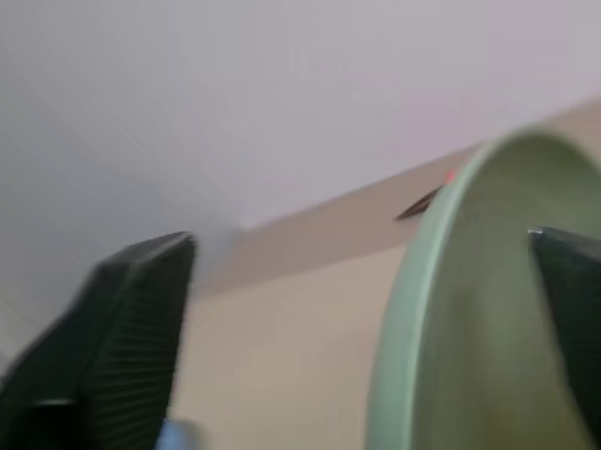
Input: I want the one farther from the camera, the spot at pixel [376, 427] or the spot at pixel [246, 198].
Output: The spot at pixel [246, 198]
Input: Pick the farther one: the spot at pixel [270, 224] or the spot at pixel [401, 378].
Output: The spot at pixel [270, 224]
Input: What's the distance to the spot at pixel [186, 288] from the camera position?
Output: Roughly 0.096 metres
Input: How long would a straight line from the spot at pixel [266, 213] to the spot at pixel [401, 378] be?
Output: Roughly 0.790 metres
